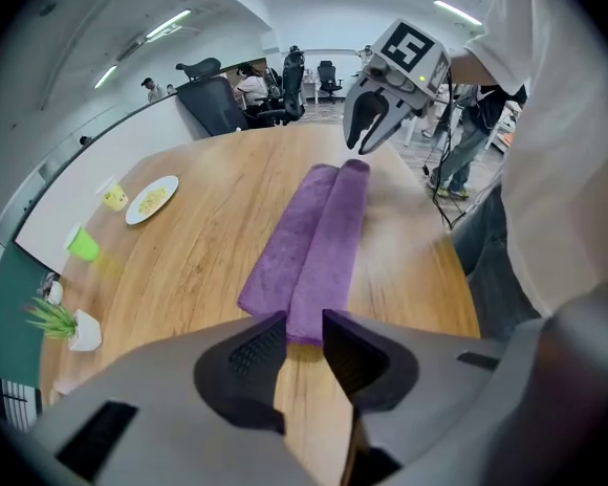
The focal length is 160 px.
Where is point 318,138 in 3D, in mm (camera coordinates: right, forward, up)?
(38, 368, 276)

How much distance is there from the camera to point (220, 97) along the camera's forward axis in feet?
2.808

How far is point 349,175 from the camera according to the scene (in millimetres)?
251

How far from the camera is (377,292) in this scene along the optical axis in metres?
0.162

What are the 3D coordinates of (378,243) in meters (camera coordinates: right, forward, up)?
(0.097, 0.194, -0.001)

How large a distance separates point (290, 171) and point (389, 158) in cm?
22.7

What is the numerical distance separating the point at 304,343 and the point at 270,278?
0.255 ft

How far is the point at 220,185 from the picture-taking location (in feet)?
0.917

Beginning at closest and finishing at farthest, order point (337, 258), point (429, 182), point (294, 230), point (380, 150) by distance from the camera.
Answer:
point (337, 258), point (294, 230), point (380, 150), point (429, 182)

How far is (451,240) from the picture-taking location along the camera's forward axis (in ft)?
0.618

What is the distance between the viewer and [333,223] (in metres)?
0.200

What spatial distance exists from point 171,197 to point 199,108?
996 millimetres

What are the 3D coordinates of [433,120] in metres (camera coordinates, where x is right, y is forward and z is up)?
(2.383, 1.918, 2.208)

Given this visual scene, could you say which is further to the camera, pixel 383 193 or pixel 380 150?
pixel 380 150

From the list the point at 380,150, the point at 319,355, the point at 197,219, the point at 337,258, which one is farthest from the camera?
the point at 380,150

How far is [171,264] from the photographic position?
0.191 metres

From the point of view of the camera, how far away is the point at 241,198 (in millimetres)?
254

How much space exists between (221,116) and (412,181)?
52.79 inches

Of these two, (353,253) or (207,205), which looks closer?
(353,253)

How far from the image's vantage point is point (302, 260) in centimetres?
18.6

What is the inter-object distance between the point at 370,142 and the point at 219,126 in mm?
1226

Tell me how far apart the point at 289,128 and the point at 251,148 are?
0.161 meters

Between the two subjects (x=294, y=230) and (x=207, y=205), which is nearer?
(x=294, y=230)
